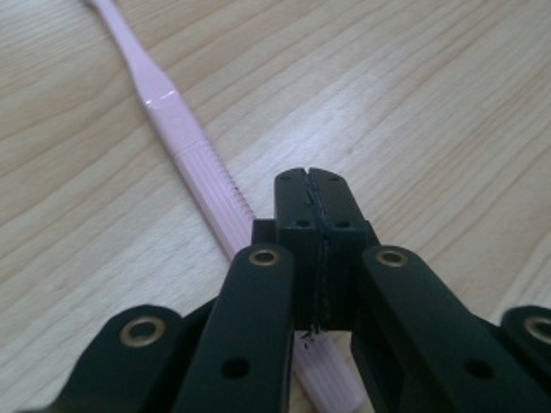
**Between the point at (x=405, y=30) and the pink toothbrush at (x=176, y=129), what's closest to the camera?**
The pink toothbrush at (x=176, y=129)

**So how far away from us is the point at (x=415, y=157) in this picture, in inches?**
5.1 inches

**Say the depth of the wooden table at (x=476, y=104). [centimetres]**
14.1 centimetres

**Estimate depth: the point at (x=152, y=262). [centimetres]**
10.8 centimetres

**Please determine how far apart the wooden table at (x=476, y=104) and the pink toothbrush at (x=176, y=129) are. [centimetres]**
11.1 centimetres

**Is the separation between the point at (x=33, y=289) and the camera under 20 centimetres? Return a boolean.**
True

